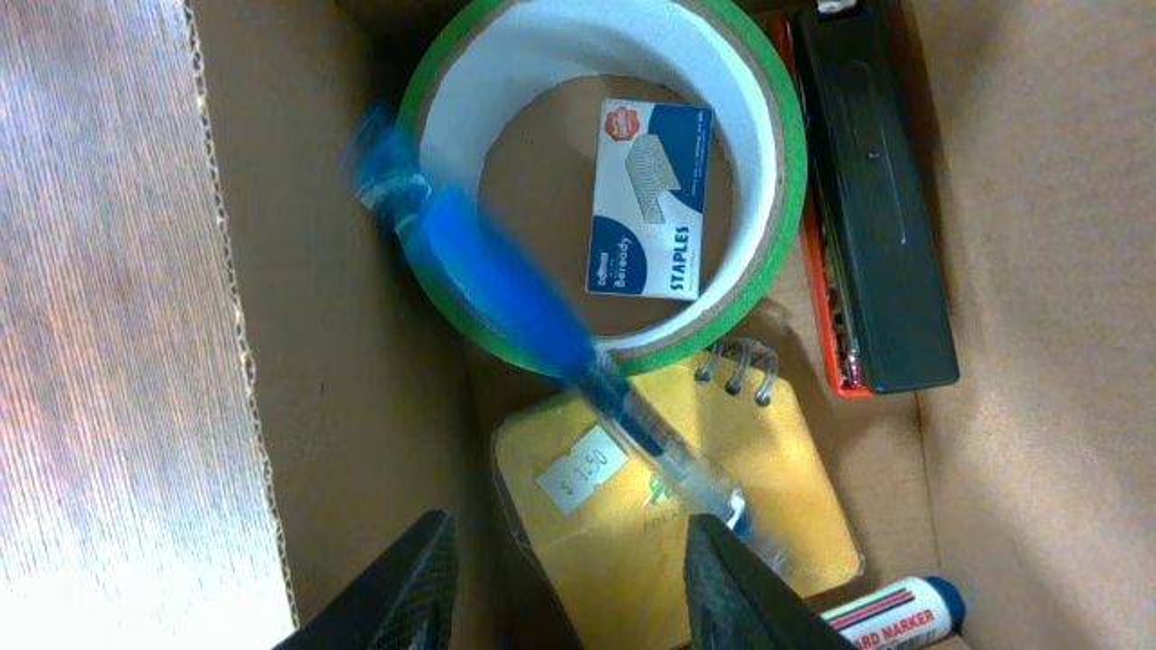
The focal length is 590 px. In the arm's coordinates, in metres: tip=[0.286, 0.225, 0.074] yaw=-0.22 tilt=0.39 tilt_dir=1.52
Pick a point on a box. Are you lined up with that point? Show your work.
Box: at (652, 172)
Spot straight below the gripper: (588, 447)
Gap right in the picture ≈ 0.016 m
Gap up in the picture ≈ 0.072 m
Picture right, in the arm's axes = (cos(yaw), sin(yaw)) = (cos(-0.22), sin(-0.22)) = (0.976, -0.218)
Picture up, in the arm's axes = (-sin(yaw), cos(yaw)) = (0.218, 0.976)
Move = gap right × picture right + gap up × picture up = 0.016 × (0.976, -0.218) + 0.072 × (0.218, 0.976) = (0.031, 0.067) m
Target = tip + move = (0.286, 0.225) + (0.031, 0.067) = (0.317, 0.292) m
Length of the move = √(0.031² + 0.067²) = 0.074 m
Lined up (within 0.02 m)? 0.074 ≥ 0.02, so no
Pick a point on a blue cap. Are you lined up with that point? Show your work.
Blue cap: at (958, 611)
Spot straight below the gripper: (588, 447)
Gap right in the picture ≈ 0.102 m
Gap up in the picture ≈ -0.047 m
Picture right, in the arm's axes = (cos(yaw), sin(yaw)) = (cos(-0.22), sin(-0.22)) = (0.976, -0.218)
Picture up, in the arm's axes = (-sin(yaw), cos(yaw)) = (0.218, 0.976)
Move = gap right × picture right + gap up × picture up = 0.102 × (0.976, -0.218) + (-0.047) × (0.218, 0.976) = (0.089, -0.068) m
Target = tip + move = (0.286, 0.225) + (0.089, -0.068) = (0.375, 0.157) m
Length of the move = √(0.089² + (-0.068)²) = 0.112 m
Lined up (within 0.02 m)? 0.112 ≥ 0.02, so no
